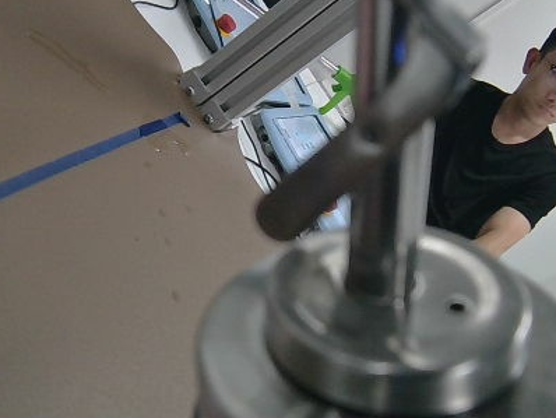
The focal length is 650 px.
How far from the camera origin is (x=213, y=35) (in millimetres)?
969

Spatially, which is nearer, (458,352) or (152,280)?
(458,352)

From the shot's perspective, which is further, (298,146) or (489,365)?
(298,146)

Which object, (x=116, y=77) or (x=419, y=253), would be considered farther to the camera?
(x=116, y=77)

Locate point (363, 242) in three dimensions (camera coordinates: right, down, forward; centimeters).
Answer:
(1.9, 0.7, 13.9)

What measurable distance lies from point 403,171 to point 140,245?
1.238ft

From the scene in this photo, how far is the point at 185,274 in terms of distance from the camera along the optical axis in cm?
51.0

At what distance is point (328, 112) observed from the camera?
4.167ft

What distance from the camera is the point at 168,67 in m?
0.65

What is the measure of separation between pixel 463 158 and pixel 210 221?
4.043 ft

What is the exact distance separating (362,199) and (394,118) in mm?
19

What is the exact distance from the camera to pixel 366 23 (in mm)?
129

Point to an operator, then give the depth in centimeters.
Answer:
[507,137], 164.0 centimeters

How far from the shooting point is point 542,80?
59.11 inches

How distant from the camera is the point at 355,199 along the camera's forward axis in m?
0.14

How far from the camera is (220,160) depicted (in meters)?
0.64

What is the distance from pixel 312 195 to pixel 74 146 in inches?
15.04

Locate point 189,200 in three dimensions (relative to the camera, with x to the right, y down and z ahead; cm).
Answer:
(-7.7, -0.7, 56.3)
